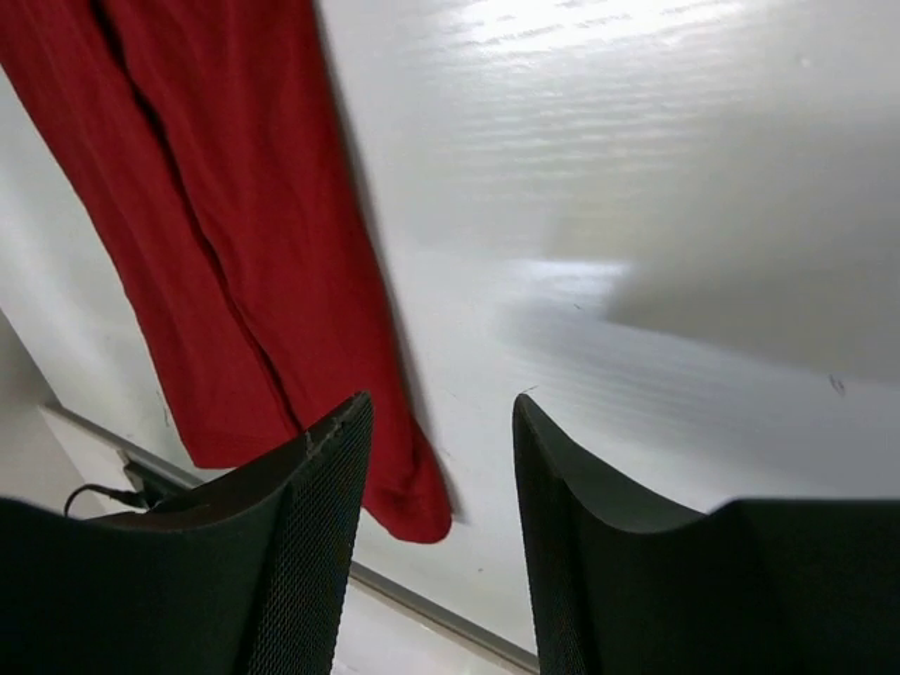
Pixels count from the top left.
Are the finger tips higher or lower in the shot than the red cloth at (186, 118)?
Lower.
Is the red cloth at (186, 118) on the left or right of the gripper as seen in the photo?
Left.
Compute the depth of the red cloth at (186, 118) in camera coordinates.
Roughly 20.1 cm.
